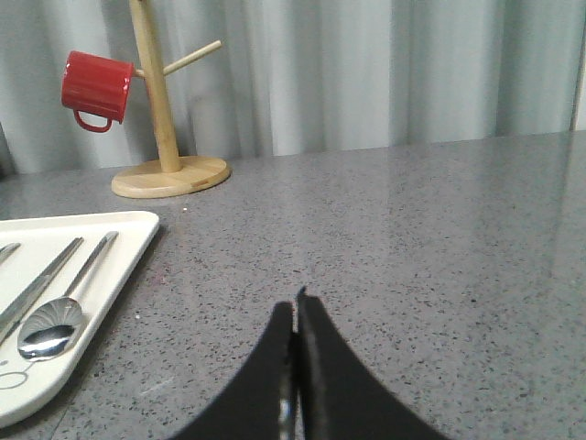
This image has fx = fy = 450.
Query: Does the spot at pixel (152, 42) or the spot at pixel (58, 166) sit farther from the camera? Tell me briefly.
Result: the spot at pixel (58, 166)
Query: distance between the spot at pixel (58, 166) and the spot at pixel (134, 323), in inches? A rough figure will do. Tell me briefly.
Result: 19in
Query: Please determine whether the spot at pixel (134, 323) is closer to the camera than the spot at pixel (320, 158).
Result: yep
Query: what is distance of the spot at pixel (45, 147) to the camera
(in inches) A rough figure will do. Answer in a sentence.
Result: It's 27in away.
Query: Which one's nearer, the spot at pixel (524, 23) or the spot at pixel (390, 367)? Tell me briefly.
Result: Going with the spot at pixel (390, 367).
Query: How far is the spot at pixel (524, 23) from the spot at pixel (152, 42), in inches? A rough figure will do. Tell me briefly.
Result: 19in or so.
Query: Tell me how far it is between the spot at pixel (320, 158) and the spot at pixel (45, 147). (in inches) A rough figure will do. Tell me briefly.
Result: Estimated: 16in.
